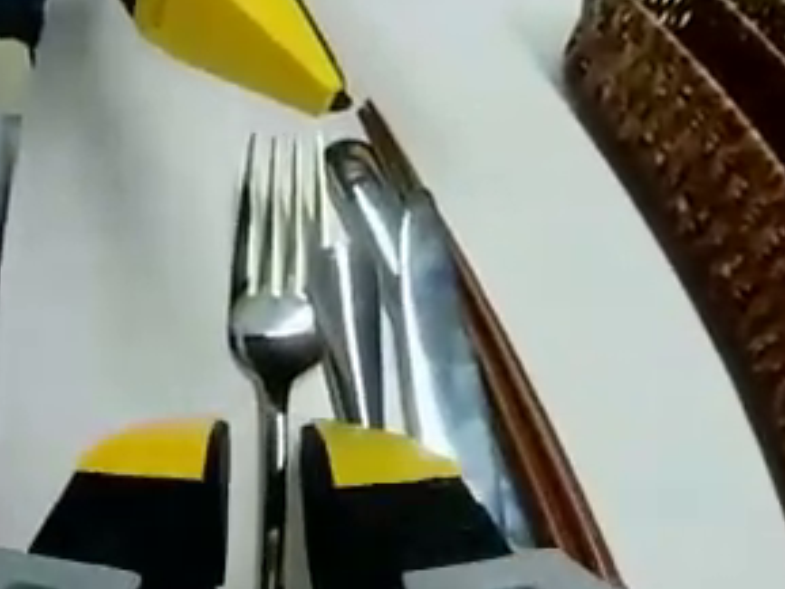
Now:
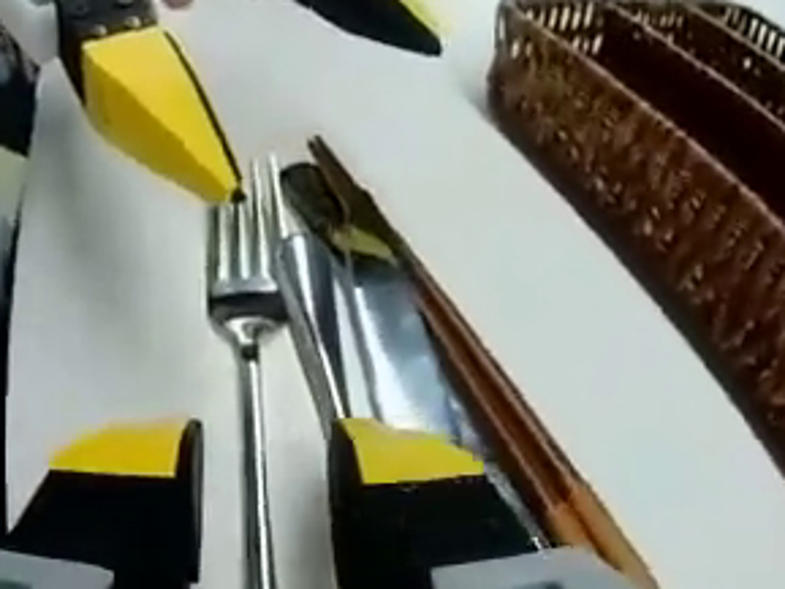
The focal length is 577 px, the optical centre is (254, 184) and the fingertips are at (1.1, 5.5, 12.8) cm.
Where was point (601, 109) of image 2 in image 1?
[704, 123]
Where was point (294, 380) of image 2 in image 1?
[317, 389]
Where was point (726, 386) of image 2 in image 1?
[772, 467]
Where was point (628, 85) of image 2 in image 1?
[729, 93]
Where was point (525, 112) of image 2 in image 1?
[607, 99]
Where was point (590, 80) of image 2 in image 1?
[694, 84]
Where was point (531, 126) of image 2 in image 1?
[611, 116]
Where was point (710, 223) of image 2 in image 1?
out of view
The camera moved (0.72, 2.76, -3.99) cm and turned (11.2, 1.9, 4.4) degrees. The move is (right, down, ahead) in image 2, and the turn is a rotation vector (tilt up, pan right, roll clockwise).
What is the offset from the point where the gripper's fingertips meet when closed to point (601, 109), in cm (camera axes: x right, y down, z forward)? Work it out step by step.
In image 1: (704, 123)
Lens distortion: too large to triangulate
Estimated depth ≈ 19.5 cm
Right of the camera ≈ 13.6 cm
Down from the camera ≈ -2.9 cm
From the fingertips = (right, down, depth) - fingertips = (13.6, -2.9, 19.5) - (1.1, 5.5, 12.8) = (12.5, -8.4, 6.7) cm
Between the fingers? no
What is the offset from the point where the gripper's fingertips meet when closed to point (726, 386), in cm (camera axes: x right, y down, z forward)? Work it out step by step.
In image 1: (772, 467)
Lens distortion: too large to triangulate
Estimated depth ≈ 13.4 cm
Right of the camera ≈ 15.7 cm
Down from the camera ≈ 6.7 cm
From the fingertips = (right, down, depth) - fingertips = (15.7, 6.7, 13.4) - (1.1, 5.5, 12.8) = (14.6, 1.2, 0.6) cm
Between the fingers? no
